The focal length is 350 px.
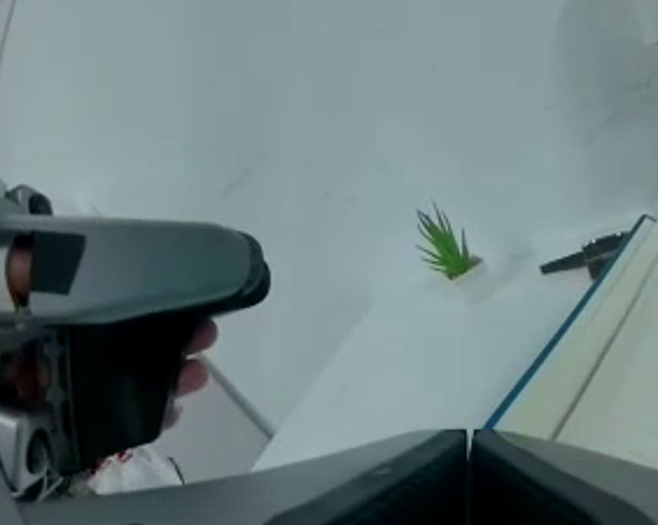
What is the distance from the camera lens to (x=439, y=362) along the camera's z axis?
362 mm

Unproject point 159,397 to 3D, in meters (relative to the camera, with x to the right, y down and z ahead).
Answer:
(-0.075, 0.056, 0.155)

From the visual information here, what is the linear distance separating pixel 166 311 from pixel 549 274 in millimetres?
394

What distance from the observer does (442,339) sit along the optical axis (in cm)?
39.5

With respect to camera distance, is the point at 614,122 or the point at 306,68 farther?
the point at 306,68

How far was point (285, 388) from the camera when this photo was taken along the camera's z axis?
0.922 metres

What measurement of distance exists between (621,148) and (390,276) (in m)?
0.398

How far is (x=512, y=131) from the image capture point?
382 mm

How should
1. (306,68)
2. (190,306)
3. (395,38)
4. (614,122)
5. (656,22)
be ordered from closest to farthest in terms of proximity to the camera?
(190,306) < (656,22) < (614,122) < (395,38) < (306,68)

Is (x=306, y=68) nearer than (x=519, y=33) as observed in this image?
No

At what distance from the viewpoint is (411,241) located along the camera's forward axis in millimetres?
531

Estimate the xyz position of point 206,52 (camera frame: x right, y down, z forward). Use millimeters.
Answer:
(-236, -357, 605)

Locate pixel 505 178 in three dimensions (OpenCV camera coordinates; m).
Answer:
(0.222, -0.113, 0.413)

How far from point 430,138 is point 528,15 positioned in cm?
20.1

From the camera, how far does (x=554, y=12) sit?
295 millimetres

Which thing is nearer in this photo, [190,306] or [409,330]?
[190,306]

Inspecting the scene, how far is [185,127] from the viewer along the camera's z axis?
2.317ft

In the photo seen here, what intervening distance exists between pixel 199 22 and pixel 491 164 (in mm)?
564

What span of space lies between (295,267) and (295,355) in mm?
242

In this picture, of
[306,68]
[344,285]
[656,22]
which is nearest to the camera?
[656,22]

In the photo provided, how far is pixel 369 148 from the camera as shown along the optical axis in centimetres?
50.4

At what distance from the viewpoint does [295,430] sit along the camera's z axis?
431mm

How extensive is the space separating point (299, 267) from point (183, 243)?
22.22 inches
